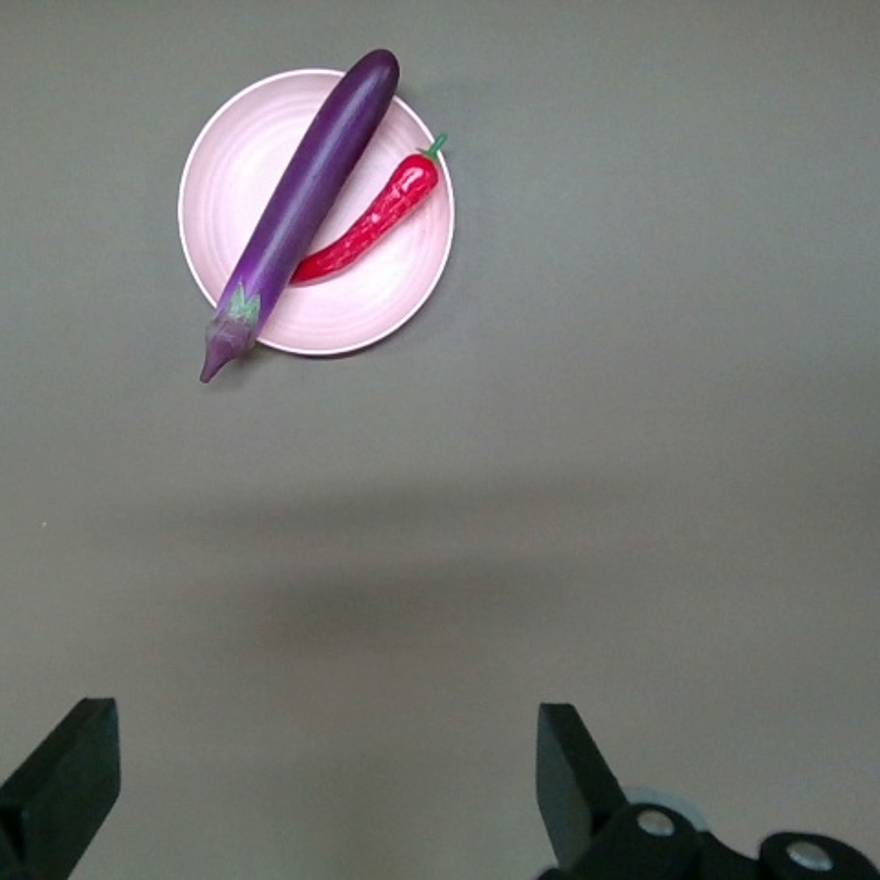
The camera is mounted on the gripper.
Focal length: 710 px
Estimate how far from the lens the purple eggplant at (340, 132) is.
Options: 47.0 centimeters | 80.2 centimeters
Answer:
47.0 centimeters
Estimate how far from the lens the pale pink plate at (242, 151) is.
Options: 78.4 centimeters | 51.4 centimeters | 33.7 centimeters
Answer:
51.4 centimeters
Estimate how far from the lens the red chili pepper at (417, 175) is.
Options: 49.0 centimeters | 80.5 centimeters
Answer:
49.0 centimeters
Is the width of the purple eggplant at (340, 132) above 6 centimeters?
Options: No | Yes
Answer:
No
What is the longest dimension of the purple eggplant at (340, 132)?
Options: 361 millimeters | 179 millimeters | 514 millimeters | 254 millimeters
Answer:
254 millimeters
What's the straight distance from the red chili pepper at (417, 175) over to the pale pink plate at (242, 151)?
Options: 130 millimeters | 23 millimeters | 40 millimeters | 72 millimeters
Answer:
130 millimeters
